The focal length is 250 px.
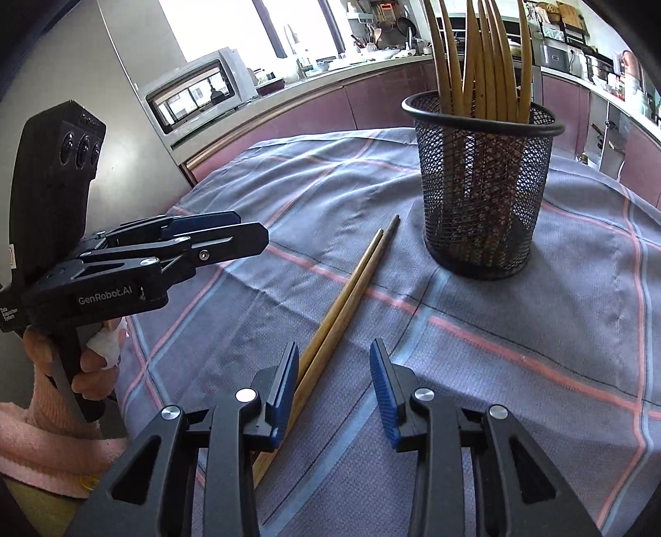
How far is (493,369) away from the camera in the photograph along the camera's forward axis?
4.04 inches

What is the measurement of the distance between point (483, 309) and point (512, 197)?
0.063m

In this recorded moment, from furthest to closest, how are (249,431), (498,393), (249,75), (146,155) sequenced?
(249,75) > (146,155) > (498,393) > (249,431)

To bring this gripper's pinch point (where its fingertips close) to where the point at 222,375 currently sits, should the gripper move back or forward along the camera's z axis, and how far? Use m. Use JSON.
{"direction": "forward", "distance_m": 0.020}

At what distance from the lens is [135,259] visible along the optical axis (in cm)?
8.2

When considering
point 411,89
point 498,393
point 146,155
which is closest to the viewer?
point 498,393

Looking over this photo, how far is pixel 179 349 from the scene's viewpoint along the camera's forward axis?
174 mm

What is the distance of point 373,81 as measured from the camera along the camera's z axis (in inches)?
36.75

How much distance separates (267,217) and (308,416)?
19.7cm

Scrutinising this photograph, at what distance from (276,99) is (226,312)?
746mm

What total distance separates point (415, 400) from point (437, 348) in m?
0.054

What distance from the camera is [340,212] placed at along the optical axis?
0.215 meters

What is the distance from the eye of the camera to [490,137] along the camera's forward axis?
7.5 centimetres

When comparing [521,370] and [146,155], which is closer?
[521,370]

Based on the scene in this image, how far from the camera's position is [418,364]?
0.387 feet

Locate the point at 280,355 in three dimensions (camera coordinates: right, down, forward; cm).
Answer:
(-3.1, 4.2, 14.7)

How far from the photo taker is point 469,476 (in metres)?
0.076

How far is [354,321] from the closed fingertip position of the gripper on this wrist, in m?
0.027

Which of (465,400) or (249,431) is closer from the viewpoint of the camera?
(249,431)

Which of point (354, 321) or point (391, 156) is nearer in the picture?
point (354, 321)

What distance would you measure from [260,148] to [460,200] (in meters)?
0.436

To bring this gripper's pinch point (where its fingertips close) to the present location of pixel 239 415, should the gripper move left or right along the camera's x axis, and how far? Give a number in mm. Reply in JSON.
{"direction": "left", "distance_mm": 30}

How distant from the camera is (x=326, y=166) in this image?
0.927 feet

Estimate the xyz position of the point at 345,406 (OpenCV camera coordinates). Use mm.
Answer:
(7, 61, 117)

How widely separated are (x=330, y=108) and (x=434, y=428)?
1.035 meters

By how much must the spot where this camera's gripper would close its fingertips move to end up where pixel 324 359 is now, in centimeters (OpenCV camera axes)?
(-0.5, 0.3, 0.5)

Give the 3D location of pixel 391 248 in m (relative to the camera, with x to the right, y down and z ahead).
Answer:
(0.042, -0.027, 0.174)
